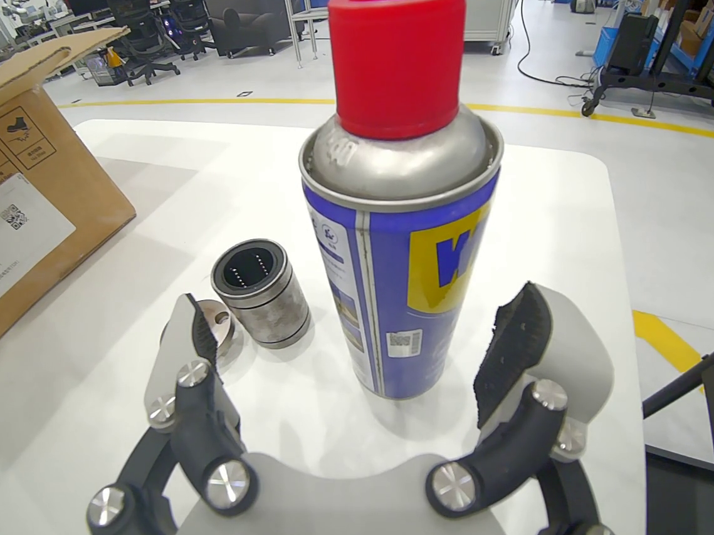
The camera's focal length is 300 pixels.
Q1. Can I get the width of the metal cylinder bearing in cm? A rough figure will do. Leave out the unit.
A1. 5

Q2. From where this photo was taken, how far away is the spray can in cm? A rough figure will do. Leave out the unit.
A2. 8

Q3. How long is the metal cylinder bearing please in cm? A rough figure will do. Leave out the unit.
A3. 8

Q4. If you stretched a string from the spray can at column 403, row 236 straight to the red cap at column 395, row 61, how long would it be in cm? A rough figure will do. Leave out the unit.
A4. 4

